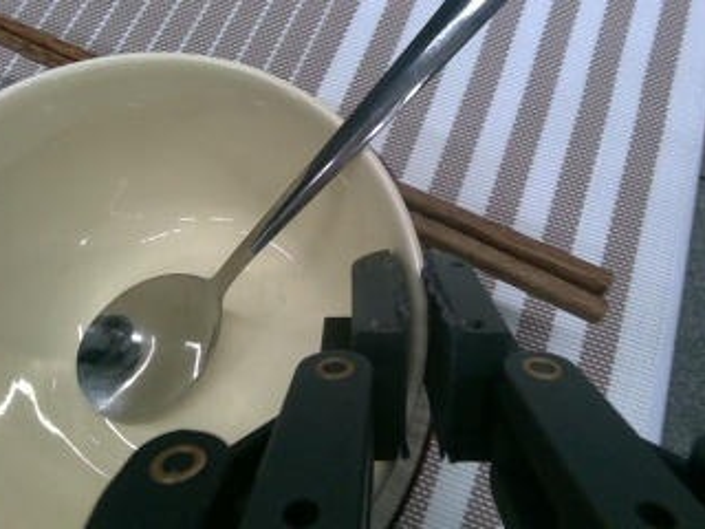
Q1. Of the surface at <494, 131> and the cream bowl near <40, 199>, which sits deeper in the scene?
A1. the surface at <494, 131>

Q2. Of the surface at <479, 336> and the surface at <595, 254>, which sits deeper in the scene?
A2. the surface at <595, 254>

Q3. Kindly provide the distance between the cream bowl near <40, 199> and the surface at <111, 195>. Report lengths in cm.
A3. 2.1 cm

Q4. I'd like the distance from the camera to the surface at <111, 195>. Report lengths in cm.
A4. 15.3 cm

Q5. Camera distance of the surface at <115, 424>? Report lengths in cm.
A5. 15.1 cm

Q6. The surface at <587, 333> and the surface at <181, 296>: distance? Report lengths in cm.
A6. 14.0 cm

